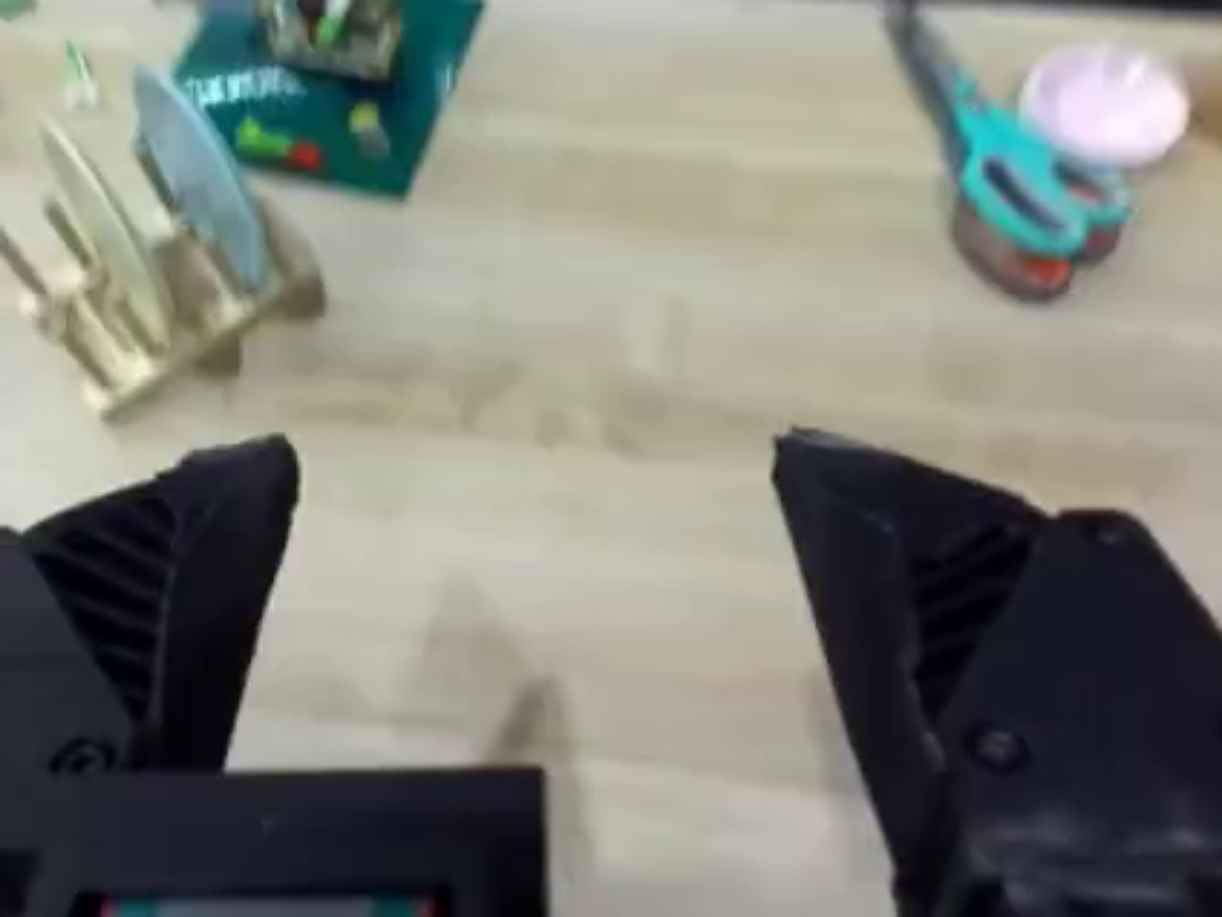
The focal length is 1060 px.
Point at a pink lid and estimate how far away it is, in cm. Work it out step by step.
Location: (1102, 93)
Edge pixels: (1021, 106), (1185, 106)
Apparent size = 1185 − 1021 = 164 px
Real size ≈ 8.1 cm
Depth = focal length × real size ÷ apparent size = 1060 × 8.1 ÷ 164 = 52.4 cm
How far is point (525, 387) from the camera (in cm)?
50.9
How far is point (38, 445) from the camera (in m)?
0.504
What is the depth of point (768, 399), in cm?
50.2
